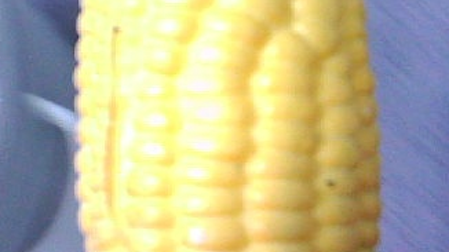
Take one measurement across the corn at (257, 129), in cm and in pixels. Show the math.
True size ≈ 3.8 cm
Opposite edges: (80, 129), (376, 129)
Size in the image = 376 - 80 = 296 px
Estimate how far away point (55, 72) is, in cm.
27.9
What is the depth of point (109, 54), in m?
0.084
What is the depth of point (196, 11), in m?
0.079
